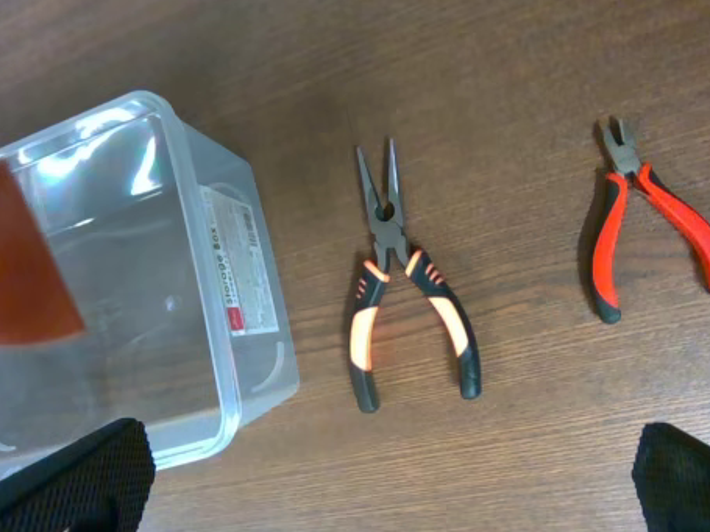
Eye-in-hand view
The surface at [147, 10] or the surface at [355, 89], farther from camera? The surface at [147, 10].
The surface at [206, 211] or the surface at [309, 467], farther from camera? The surface at [309, 467].
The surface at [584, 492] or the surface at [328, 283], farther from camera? The surface at [328, 283].
